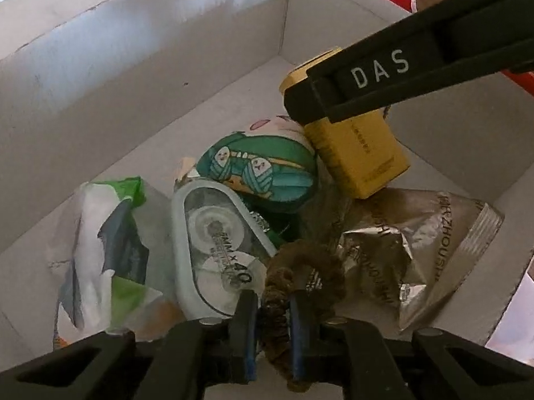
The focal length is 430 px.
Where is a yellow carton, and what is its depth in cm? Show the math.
Position in the image: (361, 154)
Endpoints: (327, 166), (391, 132)
Apparent size = √((391 - 327)² + (166 - 132)²) = 72 px
Physical size ≈ 3.6 cm
Depth = focal length · physical size / apparent size = 430 · 3.6 / 72 = 21.5 cm
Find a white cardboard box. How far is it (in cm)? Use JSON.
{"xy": [140, 82], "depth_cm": 23.7}
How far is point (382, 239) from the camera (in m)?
0.192
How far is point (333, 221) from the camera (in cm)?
21.4
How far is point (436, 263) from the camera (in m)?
0.187
